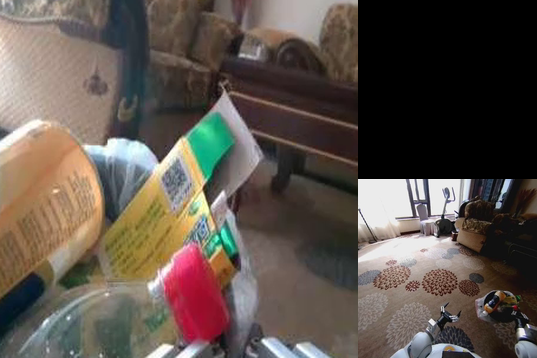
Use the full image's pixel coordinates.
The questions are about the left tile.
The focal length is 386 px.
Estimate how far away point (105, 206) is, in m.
0.232
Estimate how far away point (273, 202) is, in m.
2.004
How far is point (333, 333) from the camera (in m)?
1.065
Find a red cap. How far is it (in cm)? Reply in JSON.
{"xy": [196, 294], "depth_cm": 16.1}
